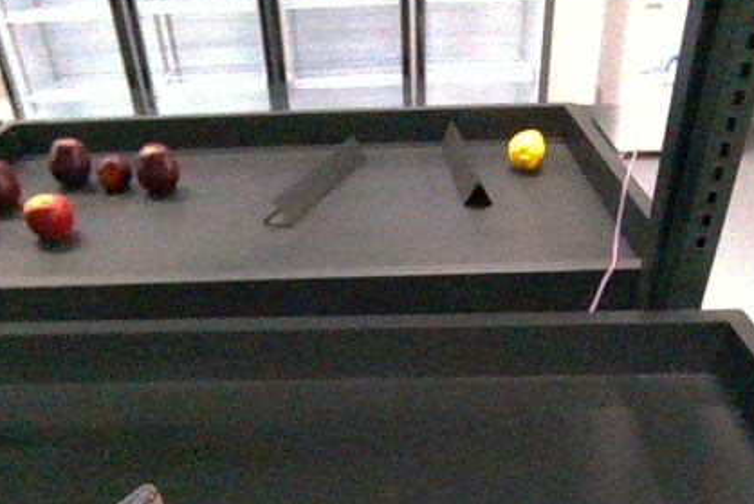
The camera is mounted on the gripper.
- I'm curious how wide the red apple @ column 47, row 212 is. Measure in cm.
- That'd be about 7.4 cm.
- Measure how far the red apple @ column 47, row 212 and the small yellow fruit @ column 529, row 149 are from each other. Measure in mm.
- Around 834 mm, point to point.
